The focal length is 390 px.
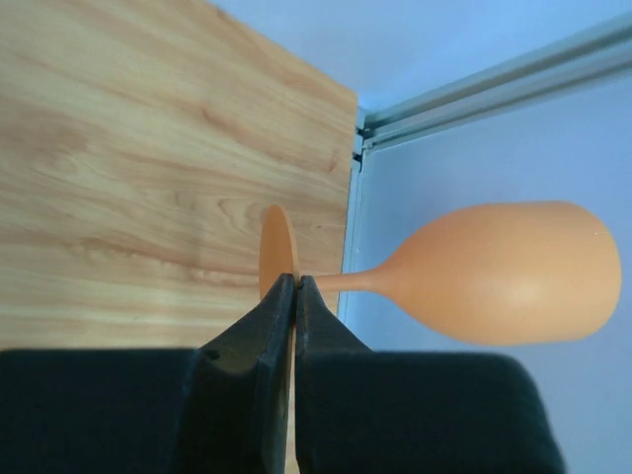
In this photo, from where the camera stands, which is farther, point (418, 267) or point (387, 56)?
point (387, 56)

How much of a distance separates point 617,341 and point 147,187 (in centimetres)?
32.7

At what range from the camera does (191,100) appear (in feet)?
0.917

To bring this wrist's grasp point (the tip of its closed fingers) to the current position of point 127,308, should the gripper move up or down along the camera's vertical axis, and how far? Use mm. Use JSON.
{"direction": "down", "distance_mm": 27}

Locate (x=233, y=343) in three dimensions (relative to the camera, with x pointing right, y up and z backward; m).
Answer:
(-0.017, -0.023, -0.082)

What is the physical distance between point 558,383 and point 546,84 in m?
0.230

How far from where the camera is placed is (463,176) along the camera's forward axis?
1.172ft

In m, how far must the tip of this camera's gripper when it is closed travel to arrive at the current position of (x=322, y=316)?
0.050

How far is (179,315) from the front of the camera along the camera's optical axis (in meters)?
0.263

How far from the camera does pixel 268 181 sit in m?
0.318

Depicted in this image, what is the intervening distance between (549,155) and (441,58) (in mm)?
123

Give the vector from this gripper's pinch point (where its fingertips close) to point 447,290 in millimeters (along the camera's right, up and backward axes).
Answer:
(72, -8, -36)

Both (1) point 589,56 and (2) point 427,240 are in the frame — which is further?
(1) point 589,56

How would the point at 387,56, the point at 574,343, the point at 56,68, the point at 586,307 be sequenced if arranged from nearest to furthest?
the point at 586,307
the point at 56,68
the point at 574,343
the point at 387,56

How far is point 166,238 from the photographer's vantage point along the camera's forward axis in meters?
0.261

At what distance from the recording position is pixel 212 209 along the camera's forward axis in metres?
0.284

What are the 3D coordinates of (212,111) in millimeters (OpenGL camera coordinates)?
(-76, 94, -290)

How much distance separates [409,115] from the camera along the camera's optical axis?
15.84 inches

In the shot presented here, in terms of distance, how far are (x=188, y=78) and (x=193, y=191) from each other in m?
0.083

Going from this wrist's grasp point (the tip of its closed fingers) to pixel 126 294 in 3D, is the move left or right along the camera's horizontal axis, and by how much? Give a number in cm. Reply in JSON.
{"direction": "left", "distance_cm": 11.1}

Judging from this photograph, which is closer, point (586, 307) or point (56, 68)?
point (586, 307)

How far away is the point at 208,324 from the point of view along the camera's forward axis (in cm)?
27.6

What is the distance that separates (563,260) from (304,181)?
0.704ft

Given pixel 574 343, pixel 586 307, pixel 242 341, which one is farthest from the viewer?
pixel 574 343

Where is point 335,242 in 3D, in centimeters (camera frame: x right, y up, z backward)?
(2.1, -0.8, -36.4)

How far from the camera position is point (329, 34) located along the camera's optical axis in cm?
31.9

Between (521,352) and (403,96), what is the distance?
26.4cm
